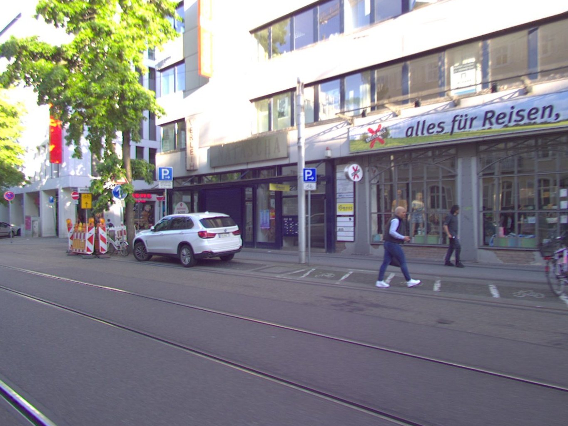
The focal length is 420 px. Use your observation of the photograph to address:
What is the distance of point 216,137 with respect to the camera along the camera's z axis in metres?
20.2

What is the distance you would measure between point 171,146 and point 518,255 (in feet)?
59.5

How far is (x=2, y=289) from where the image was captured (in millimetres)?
9064

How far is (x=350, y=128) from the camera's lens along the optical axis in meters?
15.2

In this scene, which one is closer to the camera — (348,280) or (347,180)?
(348,280)

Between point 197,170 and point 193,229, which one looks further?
point 197,170

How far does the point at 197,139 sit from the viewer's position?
69.3 ft

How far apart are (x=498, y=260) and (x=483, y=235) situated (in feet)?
2.94

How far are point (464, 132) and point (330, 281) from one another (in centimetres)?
631

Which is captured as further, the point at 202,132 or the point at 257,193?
the point at 202,132

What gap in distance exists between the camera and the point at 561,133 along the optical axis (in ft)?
38.7

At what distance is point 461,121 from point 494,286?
5719 mm

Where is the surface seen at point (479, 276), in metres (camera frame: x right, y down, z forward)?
(4.70, 1.49, 10.04)

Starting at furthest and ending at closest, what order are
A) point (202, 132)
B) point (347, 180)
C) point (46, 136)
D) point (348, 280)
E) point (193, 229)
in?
point (46, 136) → point (202, 132) → point (347, 180) → point (193, 229) → point (348, 280)

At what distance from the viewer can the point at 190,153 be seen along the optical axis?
2118cm

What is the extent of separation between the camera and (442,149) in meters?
14.3

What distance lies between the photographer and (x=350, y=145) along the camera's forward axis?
1518cm

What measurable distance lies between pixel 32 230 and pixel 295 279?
31.5 meters

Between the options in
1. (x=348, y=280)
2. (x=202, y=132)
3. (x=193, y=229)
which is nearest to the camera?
(x=348, y=280)

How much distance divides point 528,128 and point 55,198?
35446 millimetres

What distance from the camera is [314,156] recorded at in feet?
53.5

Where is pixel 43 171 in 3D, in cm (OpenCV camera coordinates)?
(-2019, -340, 3467)

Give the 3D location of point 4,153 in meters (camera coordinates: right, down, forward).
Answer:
(-21.53, -4.50, 31.82)
